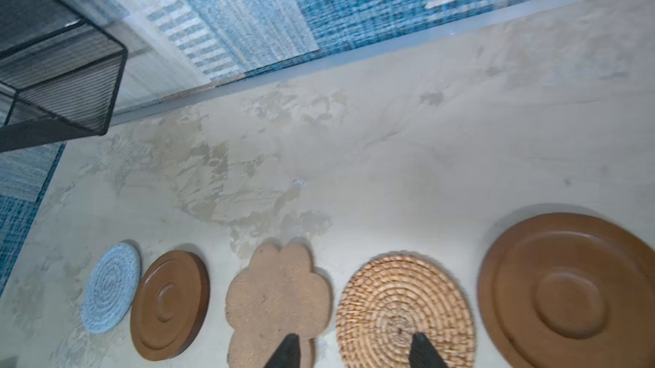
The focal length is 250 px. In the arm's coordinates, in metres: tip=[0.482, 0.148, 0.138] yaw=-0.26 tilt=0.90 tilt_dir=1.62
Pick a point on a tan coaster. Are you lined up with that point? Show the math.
Tan coaster: at (400, 298)
Going straight down, the gripper lands at: (406, 331)
Gap right in the picture ≈ -0.002 m
Gap up in the picture ≈ 0.023 m
Picture right, in the arm's axes = (cos(yaw), sin(yaw)) = (cos(-0.26), sin(-0.26)) = (0.966, -0.257)
Picture up, in the arm's axes = (-sin(yaw), cos(yaw)) = (0.257, 0.966)
Move = gap right * picture right + gap up * picture up = -0.002 * (0.966, -0.257) + 0.023 * (0.257, 0.966) = (0.004, 0.023) m
New position = tip + move = (0.482, 0.148) + (0.004, 0.023) = (0.486, 0.171) m
Length of the move = sqrt(0.004^2 + 0.023^2) = 0.023 m
Lined up (within 0.02 m)? 0.023 >= 0.02, so no
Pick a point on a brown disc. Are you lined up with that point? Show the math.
Brown disc: at (587, 316)
Going straight down, the gripper lands at: (406, 331)
Gap right in the picture ≈ 0.116 m
Gap up in the picture ≈ 0.009 m
Picture right, in the arm's axes = (cos(yaw), sin(yaw)) = (cos(-0.26), sin(-0.26)) = (0.966, -0.257)
Picture up, in the arm's axes = (-sin(yaw), cos(yaw)) = (0.257, 0.966)
Move = gap right * picture right + gap up * picture up = 0.116 * (0.966, -0.257) + 0.009 * (0.257, 0.966) = (0.114, -0.021) m
New position = tip + move = (0.482, 0.148) + (0.114, -0.021) = (0.596, 0.127) m
Length of the move = sqrt(0.114^2 + (-0.021)^2) = 0.116 m
Lined up (within 0.02 m)? 0.116 >= 0.02, so no
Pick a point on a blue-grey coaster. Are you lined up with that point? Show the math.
Blue-grey coaster: at (113, 281)
Going straight down, the gripper lands at: (406, 331)
Gap right in the picture ≈ -0.379 m
Gap up in the picture ≈ 0.052 m
Picture right, in the arm's axes = (cos(yaw), sin(yaw)) = (cos(-0.26), sin(-0.26)) = (0.966, -0.257)
Picture up, in the arm's axes = (-sin(yaw), cos(yaw)) = (0.257, 0.966)
Move = gap right * picture right + gap up * picture up = -0.379 * (0.966, -0.257) + 0.052 * (0.257, 0.966) = (-0.353, 0.148) m
New position = tip + move = (0.482, 0.148) + (-0.353, 0.148) = (0.129, 0.296) m
Length of the move = sqrt((-0.353)^2 + 0.148^2) = 0.383 m
Lined up (within 0.02 m)? 0.383 >= 0.02, so no
